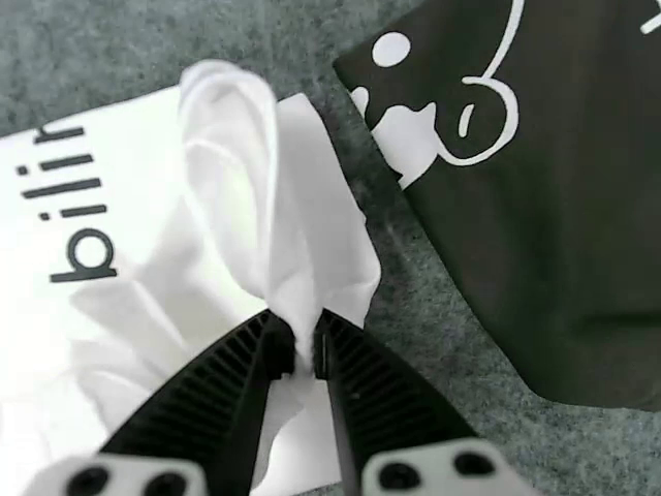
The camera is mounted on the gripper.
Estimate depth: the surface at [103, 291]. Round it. 15 cm
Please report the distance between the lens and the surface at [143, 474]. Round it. 7 cm
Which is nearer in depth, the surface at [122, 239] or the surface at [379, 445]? the surface at [379, 445]
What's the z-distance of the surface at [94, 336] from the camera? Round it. 15 cm
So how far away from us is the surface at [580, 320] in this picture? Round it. 15 cm
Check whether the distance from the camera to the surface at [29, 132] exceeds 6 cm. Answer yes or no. yes
